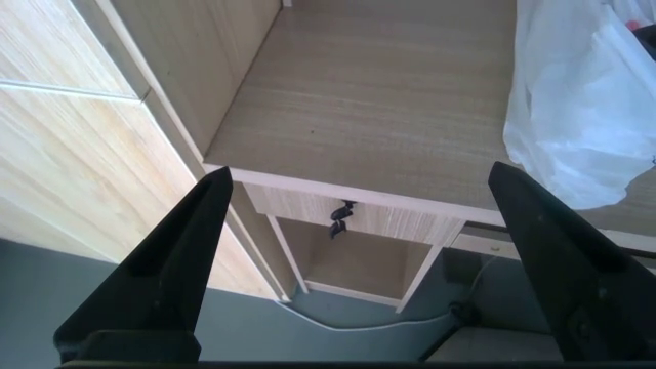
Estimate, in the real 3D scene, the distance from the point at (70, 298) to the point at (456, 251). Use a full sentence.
The 3D distance between the point at (70, 298) and the point at (456, 251) comes to 49.0 inches.
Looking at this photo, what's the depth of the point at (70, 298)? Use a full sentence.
The point at (70, 298) lies at roughly 41.7 inches from the camera.
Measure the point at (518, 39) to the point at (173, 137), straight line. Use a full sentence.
The point at (173, 137) lies at a distance from the point at (518, 39) of about 17.1 inches.
